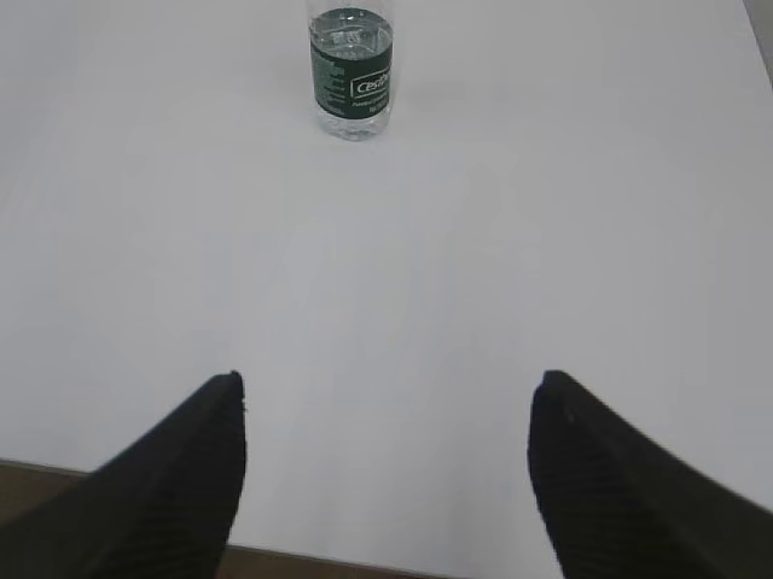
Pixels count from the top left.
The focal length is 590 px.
In 3D, how far are the fingertips from the bottle @ 352,71? Tell me briefly.
Answer:
roughly 33.3cm
